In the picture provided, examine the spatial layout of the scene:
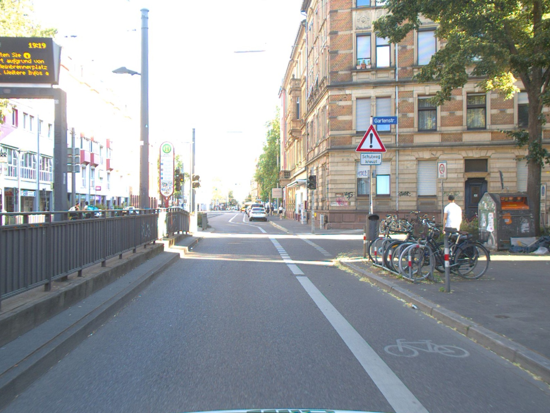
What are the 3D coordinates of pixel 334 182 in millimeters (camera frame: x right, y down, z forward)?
(3667, -1412, 34359)

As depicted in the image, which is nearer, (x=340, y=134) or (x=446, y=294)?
(x=446, y=294)

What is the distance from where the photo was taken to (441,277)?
429 inches

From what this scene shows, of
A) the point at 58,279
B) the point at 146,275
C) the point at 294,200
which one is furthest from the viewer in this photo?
the point at 294,200

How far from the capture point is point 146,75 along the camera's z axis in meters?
15.2

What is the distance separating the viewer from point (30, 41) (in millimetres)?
7697

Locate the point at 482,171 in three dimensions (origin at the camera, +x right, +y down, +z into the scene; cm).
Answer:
(1203, -191, 3256)

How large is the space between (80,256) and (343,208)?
26.9 meters

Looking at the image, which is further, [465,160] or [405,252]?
[465,160]

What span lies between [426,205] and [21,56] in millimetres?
28682

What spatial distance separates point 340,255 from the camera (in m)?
17.7

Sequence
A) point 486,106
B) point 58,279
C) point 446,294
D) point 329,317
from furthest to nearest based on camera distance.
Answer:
point 486,106 → point 446,294 → point 329,317 → point 58,279

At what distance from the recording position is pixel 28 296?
21.5 feet

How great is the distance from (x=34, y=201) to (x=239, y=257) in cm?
4099

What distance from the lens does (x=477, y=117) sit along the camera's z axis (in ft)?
108

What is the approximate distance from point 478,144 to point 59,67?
28.6 metres

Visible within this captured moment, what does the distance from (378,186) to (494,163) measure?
6.74 metres

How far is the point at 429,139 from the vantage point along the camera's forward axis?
108ft

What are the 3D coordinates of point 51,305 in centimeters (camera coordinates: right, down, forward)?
(-265, 111, 650)

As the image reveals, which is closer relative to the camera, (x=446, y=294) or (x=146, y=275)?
(x=446, y=294)

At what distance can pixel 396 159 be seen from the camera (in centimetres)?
3354

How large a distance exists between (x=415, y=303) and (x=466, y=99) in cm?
2646

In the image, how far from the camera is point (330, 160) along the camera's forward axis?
34508 mm
